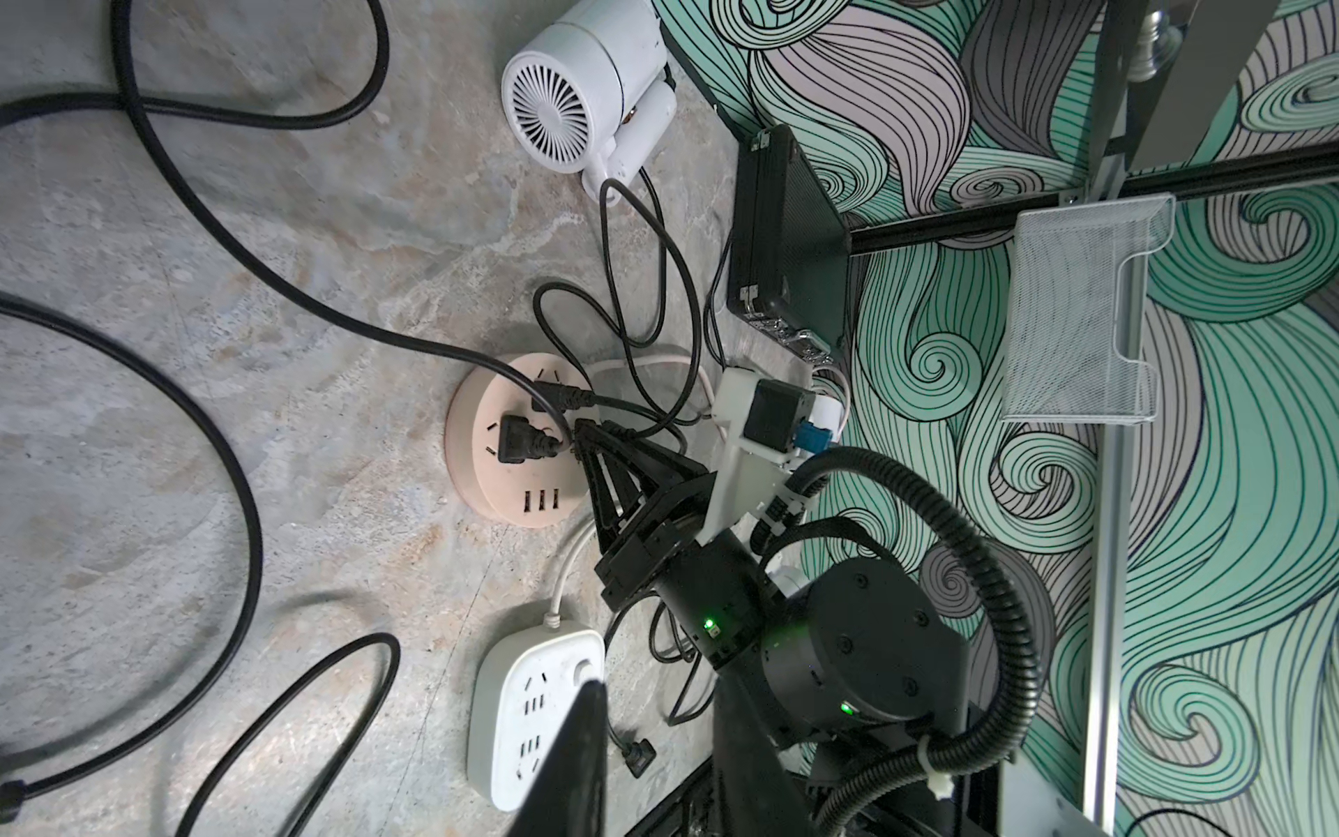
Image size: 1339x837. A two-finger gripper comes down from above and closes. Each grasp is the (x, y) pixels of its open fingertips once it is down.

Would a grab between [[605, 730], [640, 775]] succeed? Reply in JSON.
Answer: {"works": true}

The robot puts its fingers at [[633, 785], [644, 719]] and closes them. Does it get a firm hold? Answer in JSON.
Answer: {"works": true}

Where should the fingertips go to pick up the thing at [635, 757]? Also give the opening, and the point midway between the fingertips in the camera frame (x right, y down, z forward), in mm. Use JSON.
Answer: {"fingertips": [[605, 785], [651, 716]], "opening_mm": 71, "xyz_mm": [-28, 278, 434]}

